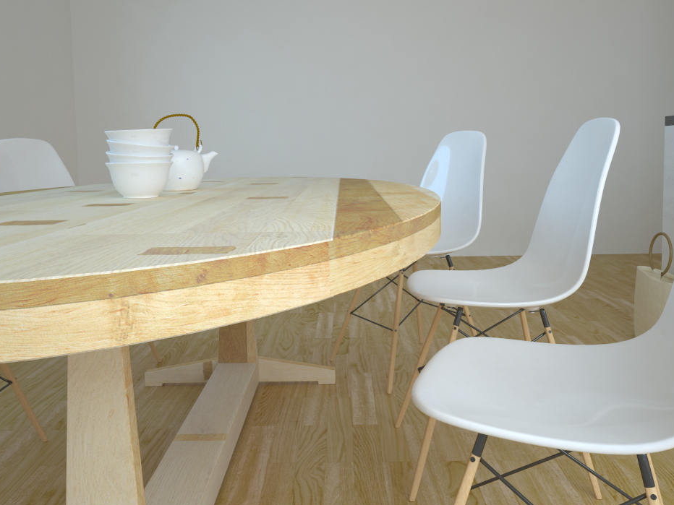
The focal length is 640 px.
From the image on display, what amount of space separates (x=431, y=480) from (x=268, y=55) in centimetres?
381

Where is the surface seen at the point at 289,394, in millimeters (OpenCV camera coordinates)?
(-162, 483, 2238)

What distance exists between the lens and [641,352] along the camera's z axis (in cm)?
109

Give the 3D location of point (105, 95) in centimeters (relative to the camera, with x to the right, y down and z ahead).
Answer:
(-177, -121, 482)

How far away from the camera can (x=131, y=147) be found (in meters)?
1.40

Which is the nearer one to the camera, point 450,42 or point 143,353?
point 143,353

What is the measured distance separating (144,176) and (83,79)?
3871 millimetres

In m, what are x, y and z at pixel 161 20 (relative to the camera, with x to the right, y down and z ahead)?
(-1.33, -1.75, 4.72)

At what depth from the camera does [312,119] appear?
483 centimetres

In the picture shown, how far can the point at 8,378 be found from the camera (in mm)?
1820

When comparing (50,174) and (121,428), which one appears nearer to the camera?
(121,428)

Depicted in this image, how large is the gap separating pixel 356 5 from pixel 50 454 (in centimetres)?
387

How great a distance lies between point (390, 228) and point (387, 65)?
4.16 m

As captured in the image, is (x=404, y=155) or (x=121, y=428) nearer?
(x=121, y=428)

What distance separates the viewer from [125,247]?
69cm

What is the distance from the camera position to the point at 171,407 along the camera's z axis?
7.01 ft

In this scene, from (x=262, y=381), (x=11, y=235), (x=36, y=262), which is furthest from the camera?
(x=262, y=381)

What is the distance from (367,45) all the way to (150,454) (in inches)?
145

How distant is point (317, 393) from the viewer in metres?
2.24

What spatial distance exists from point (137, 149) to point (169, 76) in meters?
3.67

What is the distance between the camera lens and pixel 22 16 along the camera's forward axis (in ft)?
13.1

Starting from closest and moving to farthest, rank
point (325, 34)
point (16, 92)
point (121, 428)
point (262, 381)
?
1. point (121, 428)
2. point (262, 381)
3. point (16, 92)
4. point (325, 34)

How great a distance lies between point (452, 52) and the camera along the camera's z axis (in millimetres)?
4743
